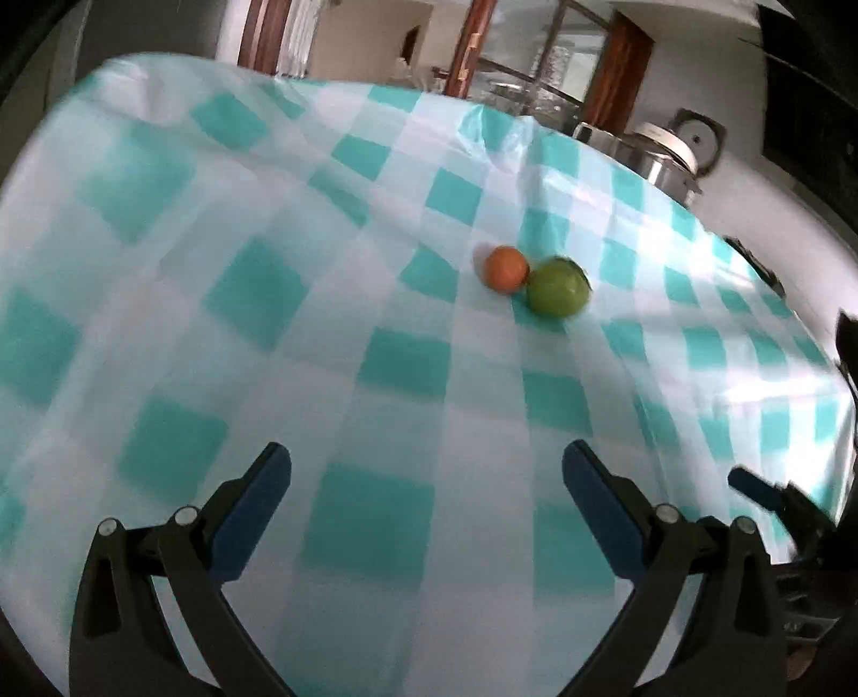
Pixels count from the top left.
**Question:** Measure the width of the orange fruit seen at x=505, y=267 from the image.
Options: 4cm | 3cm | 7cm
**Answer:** 4cm

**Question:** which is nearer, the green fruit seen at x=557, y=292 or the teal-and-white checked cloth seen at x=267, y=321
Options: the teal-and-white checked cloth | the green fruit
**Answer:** the teal-and-white checked cloth

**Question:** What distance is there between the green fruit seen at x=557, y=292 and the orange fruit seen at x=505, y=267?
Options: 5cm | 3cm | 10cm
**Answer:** 5cm

